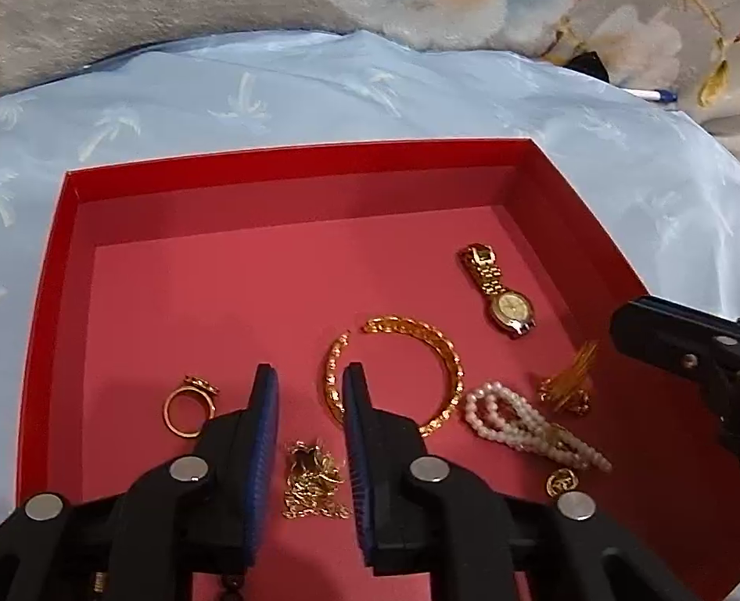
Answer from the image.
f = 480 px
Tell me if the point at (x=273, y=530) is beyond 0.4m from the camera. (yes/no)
No.
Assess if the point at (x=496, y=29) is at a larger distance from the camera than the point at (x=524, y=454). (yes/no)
Yes.
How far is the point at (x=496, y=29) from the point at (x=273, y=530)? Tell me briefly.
0.396m or so.
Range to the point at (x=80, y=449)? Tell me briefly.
It's 0.152m away.
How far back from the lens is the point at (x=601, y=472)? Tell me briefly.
0.186m.
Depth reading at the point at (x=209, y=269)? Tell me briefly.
Depth: 0.217m.
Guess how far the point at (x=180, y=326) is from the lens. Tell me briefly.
Estimated at 0.196m.
